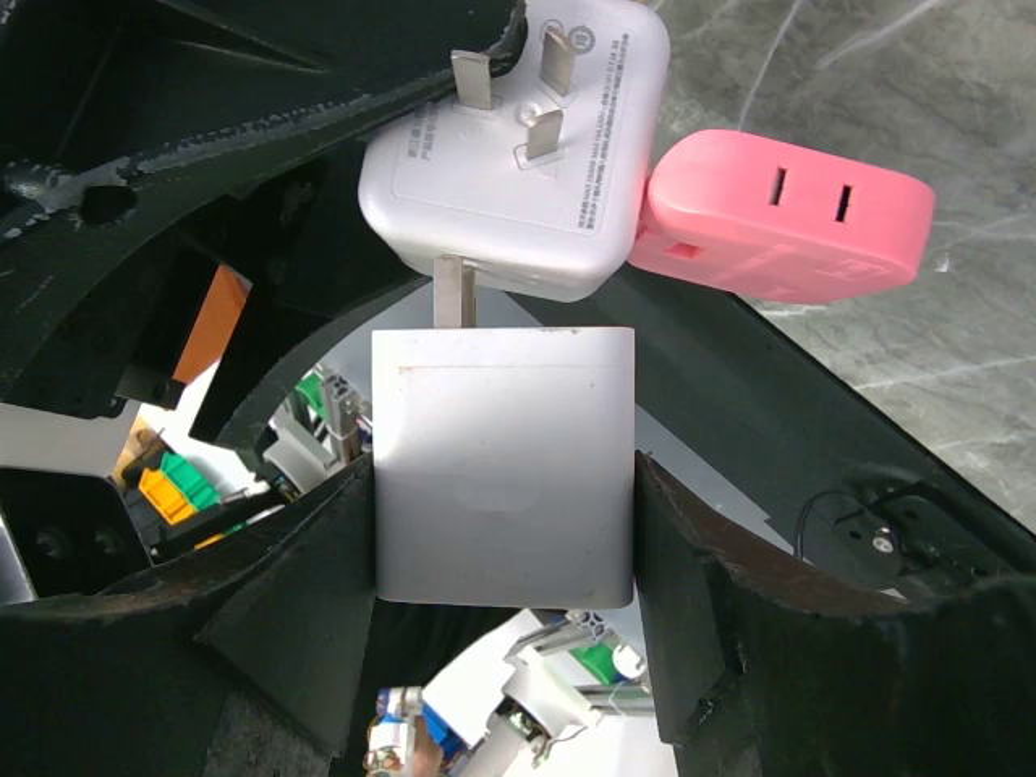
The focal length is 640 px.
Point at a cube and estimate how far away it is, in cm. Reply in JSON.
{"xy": [526, 146], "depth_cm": 12.1}
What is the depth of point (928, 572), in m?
0.320
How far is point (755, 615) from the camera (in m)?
0.062
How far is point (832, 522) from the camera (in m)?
0.348
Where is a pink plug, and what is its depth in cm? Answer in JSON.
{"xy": [785, 219], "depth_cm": 11.7}
